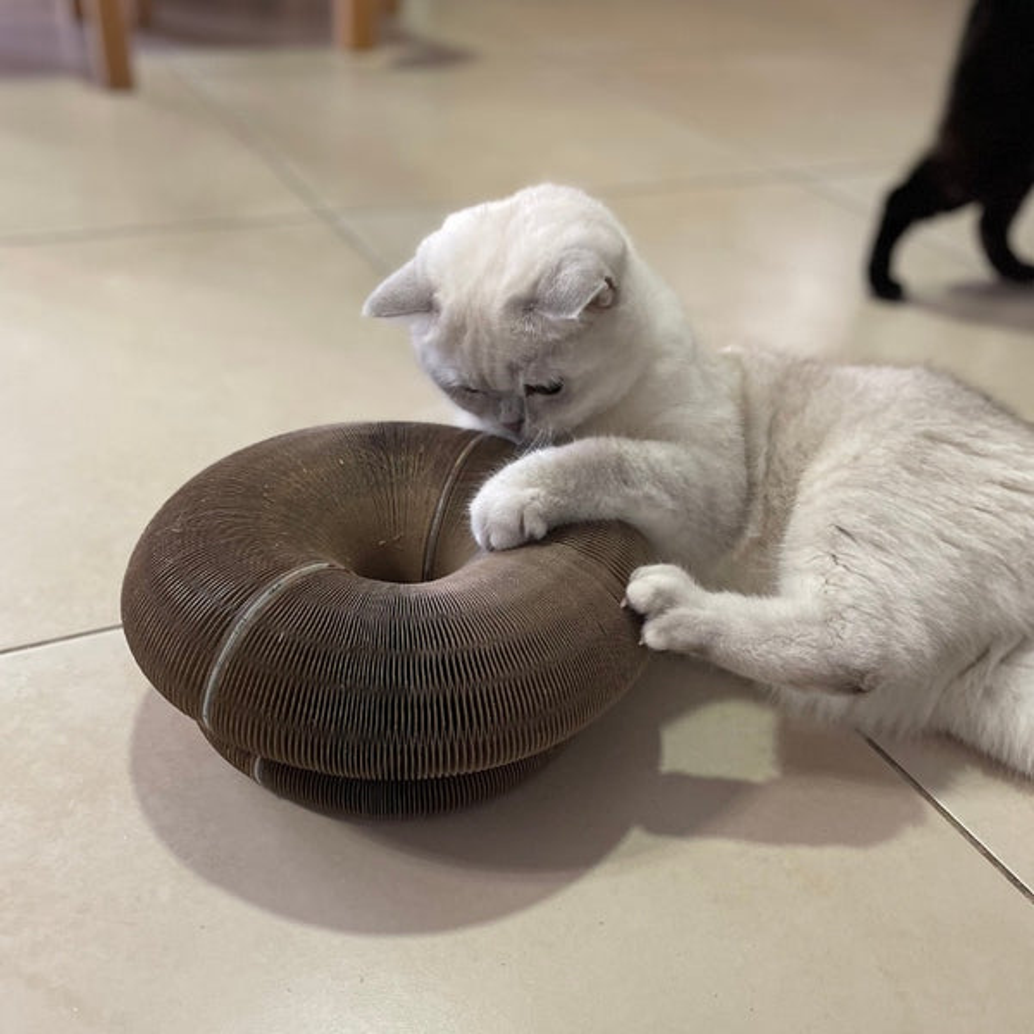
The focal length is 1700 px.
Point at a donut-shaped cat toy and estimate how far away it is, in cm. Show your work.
Location: (376, 621)
Edges: (128, 574), (640, 667)
Size in pixels = √((640 - 128)² + (667 - 574)²) = 520 px
Actual size ≈ 24.5 cm
Distance from the camera = focal length · actual size / size in pixels = 1700 · 24.5 / 520 = 80.1 cm
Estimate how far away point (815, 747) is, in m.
0.910
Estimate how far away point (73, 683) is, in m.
0.912
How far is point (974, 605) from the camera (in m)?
0.873
